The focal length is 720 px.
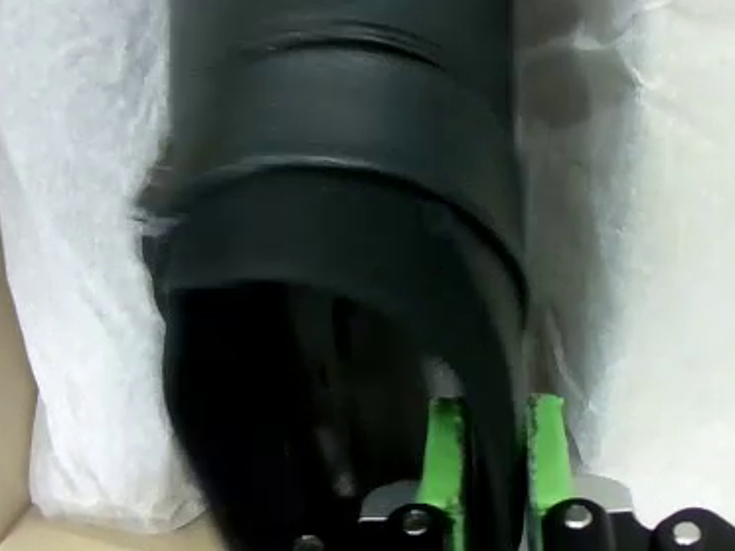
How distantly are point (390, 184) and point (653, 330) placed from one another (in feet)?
0.290

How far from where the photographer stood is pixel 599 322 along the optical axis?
0.155m

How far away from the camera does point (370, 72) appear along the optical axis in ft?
0.327

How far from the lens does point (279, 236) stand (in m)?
0.091

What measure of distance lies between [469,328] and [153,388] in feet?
0.464

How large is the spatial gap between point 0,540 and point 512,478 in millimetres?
228

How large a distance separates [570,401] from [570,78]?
0.251ft

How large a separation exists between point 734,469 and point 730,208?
0.090 meters

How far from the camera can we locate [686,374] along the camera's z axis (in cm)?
16.2

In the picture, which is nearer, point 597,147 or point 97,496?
point 597,147

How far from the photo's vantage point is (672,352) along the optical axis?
158 mm

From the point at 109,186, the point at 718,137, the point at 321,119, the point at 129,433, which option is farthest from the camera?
the point at 129,433

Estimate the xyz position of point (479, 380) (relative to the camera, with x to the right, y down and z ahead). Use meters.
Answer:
(0.016, 0.016, 0.105)

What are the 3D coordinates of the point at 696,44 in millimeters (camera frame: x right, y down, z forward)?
(66, -46, 128)

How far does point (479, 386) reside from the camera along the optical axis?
0.347 feet

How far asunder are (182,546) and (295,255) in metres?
0.208

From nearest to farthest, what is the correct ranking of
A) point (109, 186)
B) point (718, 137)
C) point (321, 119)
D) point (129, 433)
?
point (321, 119) < point (718, 137) < point (109, 186) < point (129, 433)

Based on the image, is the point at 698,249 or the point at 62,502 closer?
the point at 698,249

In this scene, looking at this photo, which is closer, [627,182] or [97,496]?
[627,182]

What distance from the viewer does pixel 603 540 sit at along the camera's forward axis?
9.3 cm

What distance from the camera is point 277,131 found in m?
0.095

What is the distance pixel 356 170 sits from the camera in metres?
0.095

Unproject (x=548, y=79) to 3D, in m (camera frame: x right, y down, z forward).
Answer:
(0.039, -0.042, 0.148)
